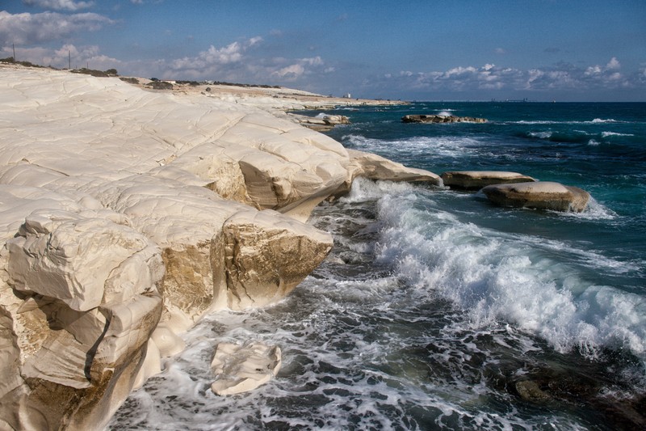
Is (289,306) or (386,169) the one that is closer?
(289,306)

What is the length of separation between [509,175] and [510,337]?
12.7 meters

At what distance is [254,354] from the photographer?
691cm

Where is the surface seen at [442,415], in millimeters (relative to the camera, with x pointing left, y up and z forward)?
(-1504, -2501, 5941)

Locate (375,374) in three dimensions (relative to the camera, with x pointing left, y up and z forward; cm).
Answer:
(-74, -227, 676)

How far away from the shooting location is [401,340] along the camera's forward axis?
25.4ft

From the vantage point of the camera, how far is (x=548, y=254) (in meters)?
11.2

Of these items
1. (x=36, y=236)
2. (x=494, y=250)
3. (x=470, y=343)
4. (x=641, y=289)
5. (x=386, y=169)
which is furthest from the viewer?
(x=386, y=169)

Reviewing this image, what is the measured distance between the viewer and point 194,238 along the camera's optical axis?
7379mm

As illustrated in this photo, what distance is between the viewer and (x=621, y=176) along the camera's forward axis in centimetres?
2292

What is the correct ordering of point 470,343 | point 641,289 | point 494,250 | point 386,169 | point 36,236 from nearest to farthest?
point 36,236
point 470,343
point 641,289
point 494,250
point 386,169

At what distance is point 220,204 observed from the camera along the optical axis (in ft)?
27.5

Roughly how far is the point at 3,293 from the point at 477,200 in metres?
15.7

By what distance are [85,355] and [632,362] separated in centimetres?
757

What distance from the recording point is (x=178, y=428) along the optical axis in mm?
5512

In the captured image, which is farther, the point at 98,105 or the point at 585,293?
the point at 98,105

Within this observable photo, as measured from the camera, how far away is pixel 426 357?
7254 mm

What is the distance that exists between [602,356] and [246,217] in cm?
610

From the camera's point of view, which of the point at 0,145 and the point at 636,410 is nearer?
the point at 636,410

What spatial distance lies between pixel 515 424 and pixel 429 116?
60892 millimetres

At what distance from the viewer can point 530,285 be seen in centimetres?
915

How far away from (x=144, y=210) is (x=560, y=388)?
22.2ft

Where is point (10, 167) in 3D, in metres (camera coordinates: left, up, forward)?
(5.81, 0.88, 8.79)
